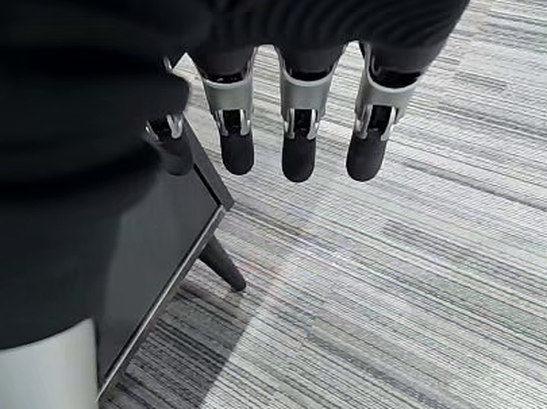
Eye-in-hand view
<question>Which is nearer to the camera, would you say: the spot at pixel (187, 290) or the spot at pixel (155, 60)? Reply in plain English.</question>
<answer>That would be the spot at pixel (155, 60).</answer>
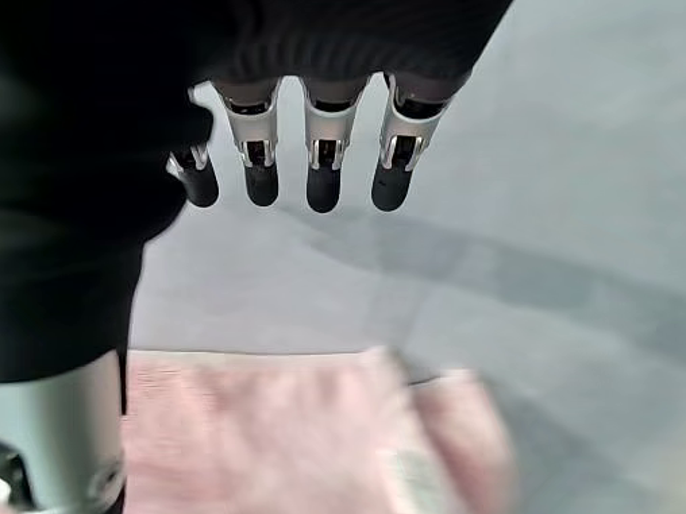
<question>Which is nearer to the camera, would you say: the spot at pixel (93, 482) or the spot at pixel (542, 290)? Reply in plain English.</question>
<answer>That would be the spot at pixel (93, 482).</answer>
